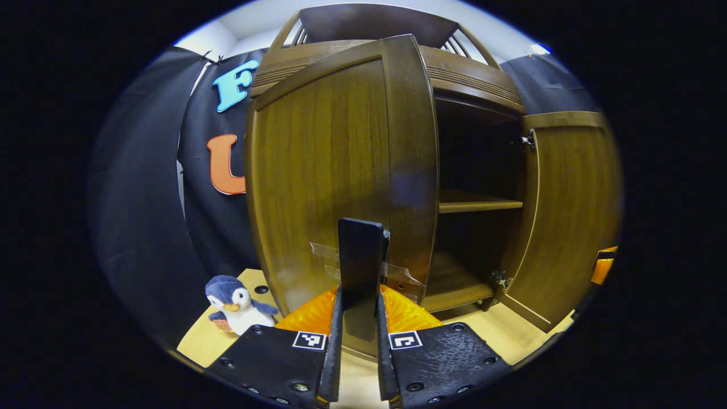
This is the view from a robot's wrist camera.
distance from pixel (222, 257) to the plush penguin near (235, 301)? Give it in centimetres.
Answer:
Straight line: 58.0 cm.
Estimate the distance that separates pixel (498, 230) and pixel (230, 180). Give it in centimetres.
Answer:
I'd say 94.4 cm.
the depth at pixel (370, 255)? Give it in centimetres.
Answer:
Close to 10.9 cm.
